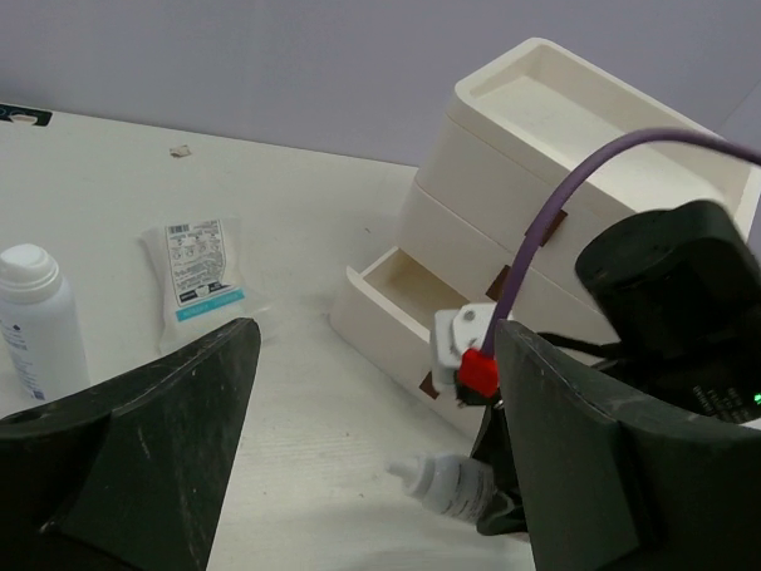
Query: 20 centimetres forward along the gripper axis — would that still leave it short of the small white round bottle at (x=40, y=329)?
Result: nope
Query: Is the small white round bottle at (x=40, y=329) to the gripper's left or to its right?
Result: left
